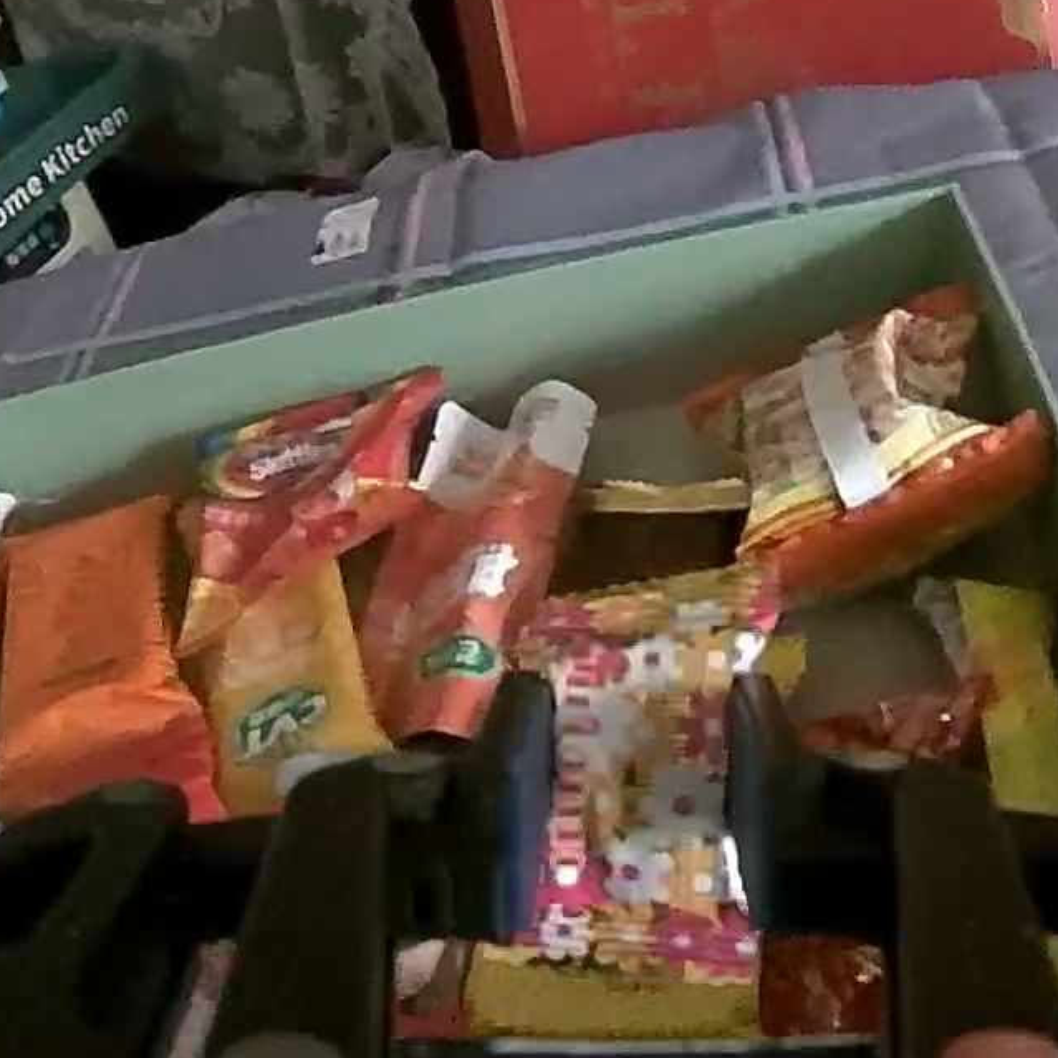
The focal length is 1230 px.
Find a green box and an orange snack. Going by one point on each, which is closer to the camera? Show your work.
Green box: at (639, 327), depth ≈ 37.2 cm
Orange snack: at (860, 461), depth ≈ 27.3 cm
Comparison: 27.3 < 37.2
Answer: orange snack
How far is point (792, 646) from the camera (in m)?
0.28
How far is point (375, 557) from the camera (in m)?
0.36
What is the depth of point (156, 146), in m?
1.15
